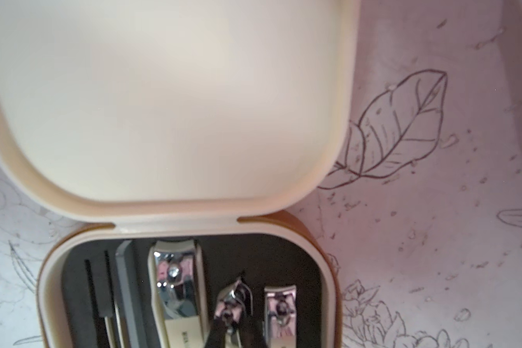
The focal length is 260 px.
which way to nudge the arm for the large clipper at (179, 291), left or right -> left
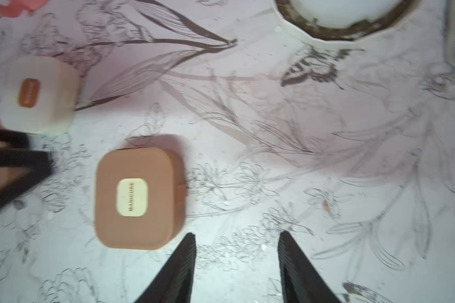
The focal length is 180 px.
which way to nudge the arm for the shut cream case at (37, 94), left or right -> left
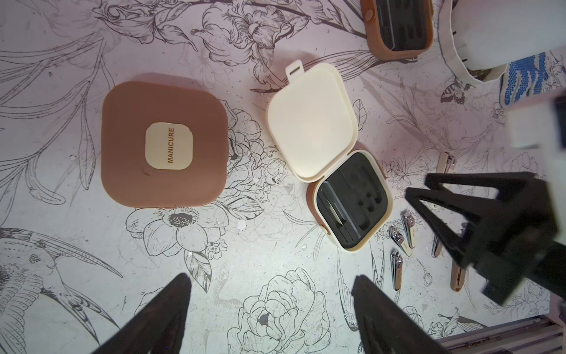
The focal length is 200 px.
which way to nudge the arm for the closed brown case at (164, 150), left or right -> left
